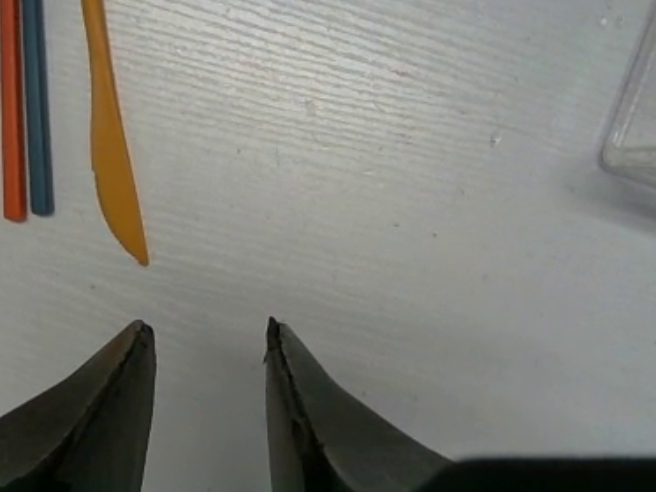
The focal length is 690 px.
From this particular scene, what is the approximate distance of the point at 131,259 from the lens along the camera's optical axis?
24.2 cm

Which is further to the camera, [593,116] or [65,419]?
[593,116]

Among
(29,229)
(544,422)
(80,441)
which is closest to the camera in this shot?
(80,441)

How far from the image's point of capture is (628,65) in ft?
0.823

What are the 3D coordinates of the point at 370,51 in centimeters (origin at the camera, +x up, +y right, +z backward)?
(6.7, 1.4, -24.3)

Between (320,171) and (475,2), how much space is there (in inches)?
3.05

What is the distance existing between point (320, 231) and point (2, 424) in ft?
0.555

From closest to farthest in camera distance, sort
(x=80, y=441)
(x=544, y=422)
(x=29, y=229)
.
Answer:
1. (x=80, y=441)
2. (x=29, y=229)
3. (x=544, y=422)

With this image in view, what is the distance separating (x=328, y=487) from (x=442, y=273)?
0.192m

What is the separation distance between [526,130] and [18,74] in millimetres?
178

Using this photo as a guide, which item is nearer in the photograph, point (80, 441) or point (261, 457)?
point (80, 441)

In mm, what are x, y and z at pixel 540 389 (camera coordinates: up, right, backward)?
(-52, 76, -259)

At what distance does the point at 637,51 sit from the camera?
251 mm

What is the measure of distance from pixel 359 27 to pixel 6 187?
0.445 feet

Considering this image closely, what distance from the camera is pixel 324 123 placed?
9.59 inches

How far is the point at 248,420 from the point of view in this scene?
25.1 centimetres

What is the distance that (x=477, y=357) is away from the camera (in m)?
0.256

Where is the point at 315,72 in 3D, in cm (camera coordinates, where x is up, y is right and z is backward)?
(6.0, -0.5, -24.2)

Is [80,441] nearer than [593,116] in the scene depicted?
Yes

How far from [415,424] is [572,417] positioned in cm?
5.7

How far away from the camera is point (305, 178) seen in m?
0.245

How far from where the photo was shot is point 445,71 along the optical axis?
24.6 cm

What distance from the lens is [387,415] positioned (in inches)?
10.04
